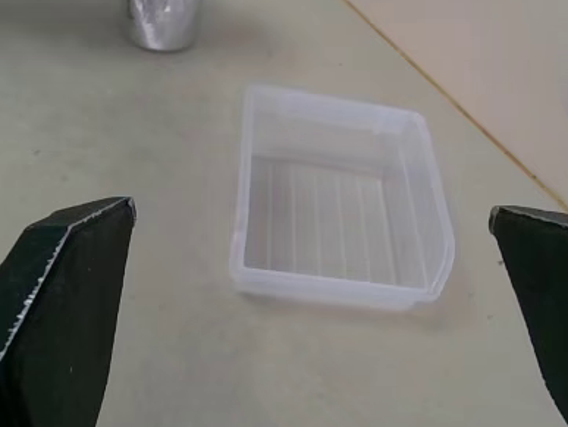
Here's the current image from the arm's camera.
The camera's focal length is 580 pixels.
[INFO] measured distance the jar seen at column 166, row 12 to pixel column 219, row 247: 15 cm
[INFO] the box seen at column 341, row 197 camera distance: 31 cm
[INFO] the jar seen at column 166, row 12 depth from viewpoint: 33 cm
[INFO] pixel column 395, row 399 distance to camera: 25 cm
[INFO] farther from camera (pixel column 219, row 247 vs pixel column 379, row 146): Pixel column 379, row 146
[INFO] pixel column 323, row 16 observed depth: 42 cm
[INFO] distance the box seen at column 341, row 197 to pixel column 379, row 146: 5 cm
